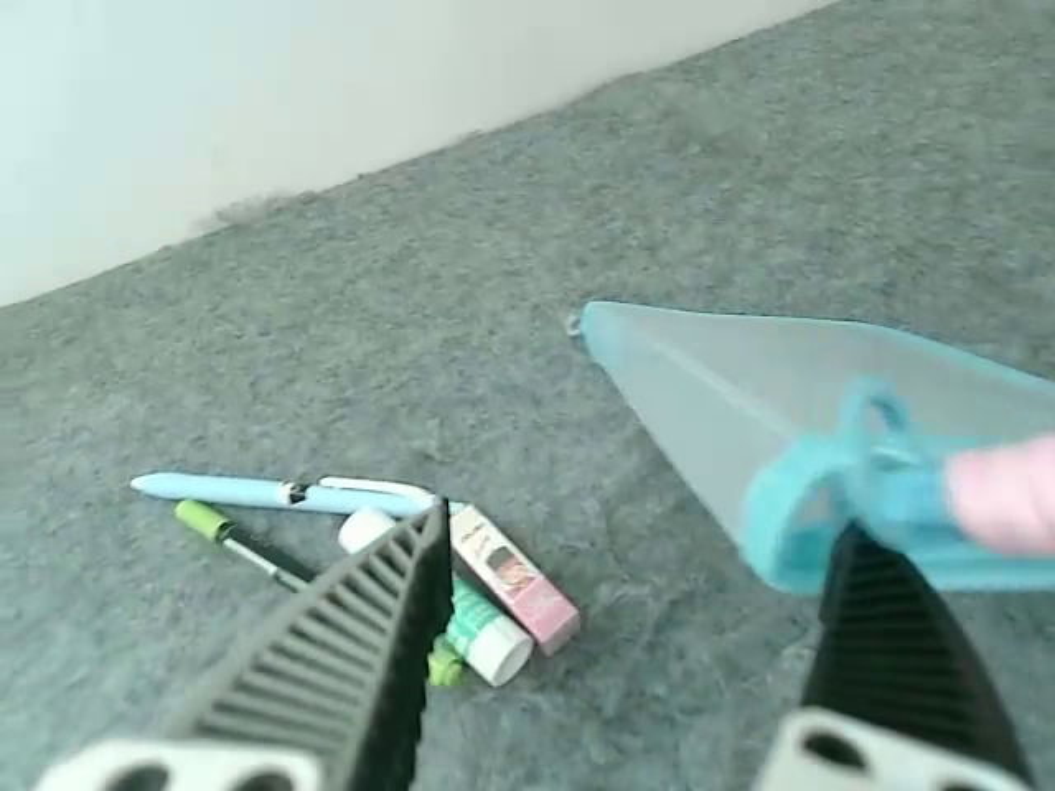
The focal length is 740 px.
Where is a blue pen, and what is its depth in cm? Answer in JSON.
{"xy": [218, 490], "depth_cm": 29.2}
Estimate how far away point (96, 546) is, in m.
0.29
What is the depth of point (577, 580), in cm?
25.4
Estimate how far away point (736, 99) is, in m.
0.40
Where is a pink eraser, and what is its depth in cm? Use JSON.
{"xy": [544, 610], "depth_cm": 24.1}
